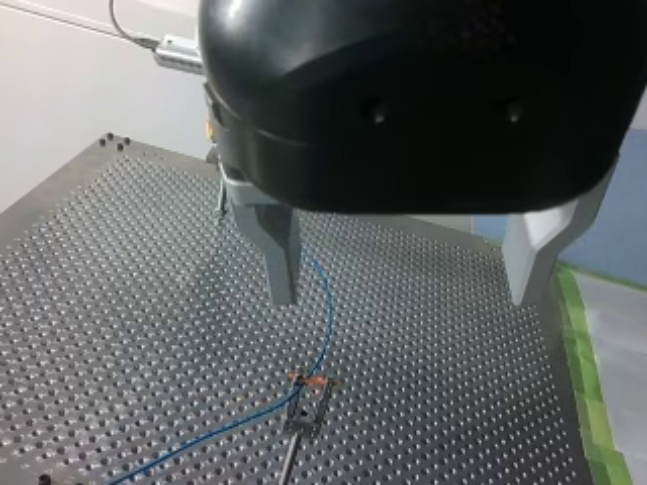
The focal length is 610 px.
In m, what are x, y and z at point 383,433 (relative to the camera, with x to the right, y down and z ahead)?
(0.065, 0.207, 0.658)

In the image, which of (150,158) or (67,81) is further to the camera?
(67,81)

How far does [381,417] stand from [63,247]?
46.3cm

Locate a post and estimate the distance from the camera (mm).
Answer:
[312, 384], 488 mm

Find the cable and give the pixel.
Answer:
(330, 312)

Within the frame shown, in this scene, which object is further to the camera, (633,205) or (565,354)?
(633,205)

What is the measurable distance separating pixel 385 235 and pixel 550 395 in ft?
1.248

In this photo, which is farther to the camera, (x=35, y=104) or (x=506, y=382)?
(x=35, y=104)

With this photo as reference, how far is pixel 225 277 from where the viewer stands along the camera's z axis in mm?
834

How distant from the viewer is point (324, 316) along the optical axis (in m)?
0.807

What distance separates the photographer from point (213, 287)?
0.812 meters

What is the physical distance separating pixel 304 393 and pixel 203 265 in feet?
1.235

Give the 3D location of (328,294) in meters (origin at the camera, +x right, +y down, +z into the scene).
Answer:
(0.007, 0.071, 0.841)

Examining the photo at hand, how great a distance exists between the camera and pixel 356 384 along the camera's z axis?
2.336 ft

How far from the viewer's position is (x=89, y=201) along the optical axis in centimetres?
92.4

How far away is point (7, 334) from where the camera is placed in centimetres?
67.1

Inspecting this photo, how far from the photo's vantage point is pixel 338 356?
0.746 m

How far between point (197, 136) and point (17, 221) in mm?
804

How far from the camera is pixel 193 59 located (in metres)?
0.720
